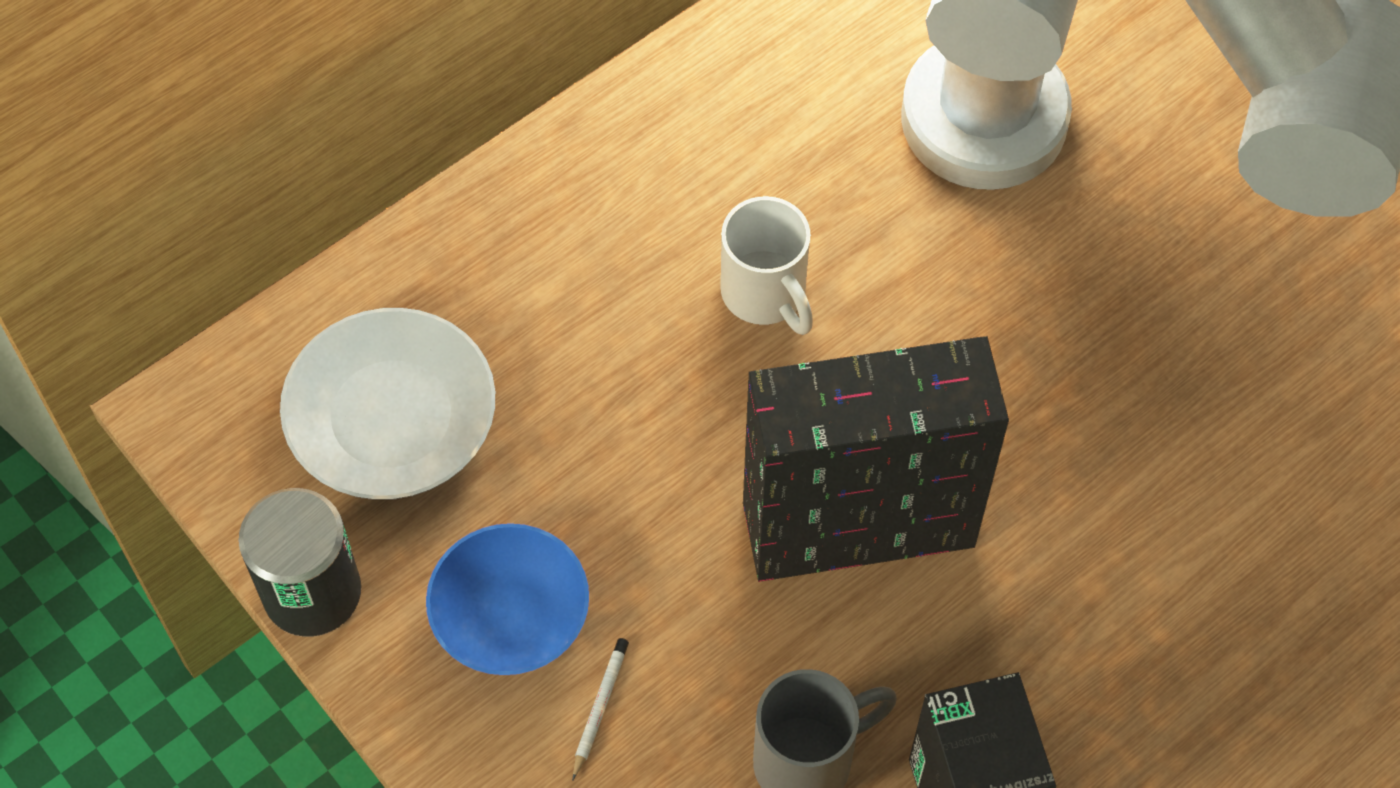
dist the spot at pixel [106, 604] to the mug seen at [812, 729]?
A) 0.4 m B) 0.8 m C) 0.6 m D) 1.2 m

D)

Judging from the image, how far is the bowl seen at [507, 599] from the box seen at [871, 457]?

0.3 m

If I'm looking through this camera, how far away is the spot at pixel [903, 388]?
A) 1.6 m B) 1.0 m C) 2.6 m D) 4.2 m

A)

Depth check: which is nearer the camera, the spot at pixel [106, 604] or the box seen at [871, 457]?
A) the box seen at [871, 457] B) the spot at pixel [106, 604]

A)

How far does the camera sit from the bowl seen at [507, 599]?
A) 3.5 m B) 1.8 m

B)

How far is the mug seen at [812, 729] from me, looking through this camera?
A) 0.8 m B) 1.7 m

B)

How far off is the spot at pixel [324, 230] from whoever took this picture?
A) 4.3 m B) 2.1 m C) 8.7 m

B)

